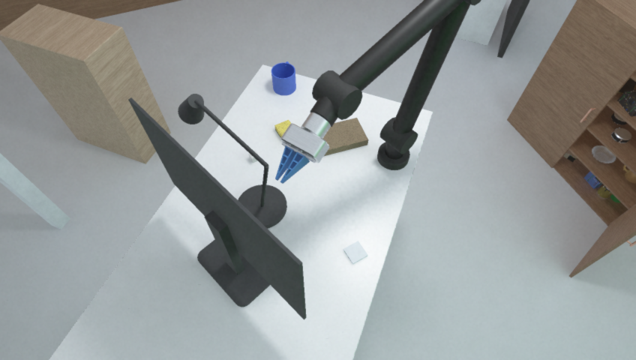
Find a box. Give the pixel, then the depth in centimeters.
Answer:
[345,136], 137.2 centimeters

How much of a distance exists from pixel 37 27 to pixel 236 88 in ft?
3.975

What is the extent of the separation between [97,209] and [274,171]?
4.908ft

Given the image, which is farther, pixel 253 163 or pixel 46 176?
pixel 46 176

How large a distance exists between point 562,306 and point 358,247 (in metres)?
1.451

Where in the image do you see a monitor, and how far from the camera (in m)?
(229, 229), 0.919 m

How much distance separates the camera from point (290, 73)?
153.6 centimetres

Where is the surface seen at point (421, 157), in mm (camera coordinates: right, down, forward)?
(663, -141, 2507)

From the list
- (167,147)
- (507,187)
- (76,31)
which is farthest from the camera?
(507,187)

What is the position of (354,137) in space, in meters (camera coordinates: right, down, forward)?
(0.127, -0.148, 1.370)

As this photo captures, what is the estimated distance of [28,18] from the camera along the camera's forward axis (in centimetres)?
198.3

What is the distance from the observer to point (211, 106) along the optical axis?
2750mm

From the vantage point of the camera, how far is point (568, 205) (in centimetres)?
231.6

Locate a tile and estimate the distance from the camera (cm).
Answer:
[355,252], 115.2 cm

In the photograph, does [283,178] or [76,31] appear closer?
[283,178]

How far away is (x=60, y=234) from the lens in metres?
2.192

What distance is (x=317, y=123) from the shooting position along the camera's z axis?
0.897m

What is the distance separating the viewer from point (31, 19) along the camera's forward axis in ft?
6.482

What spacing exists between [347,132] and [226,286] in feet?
2.149

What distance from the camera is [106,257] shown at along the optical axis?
211.6cm

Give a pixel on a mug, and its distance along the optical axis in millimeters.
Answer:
[283,84], 1478 millimeters
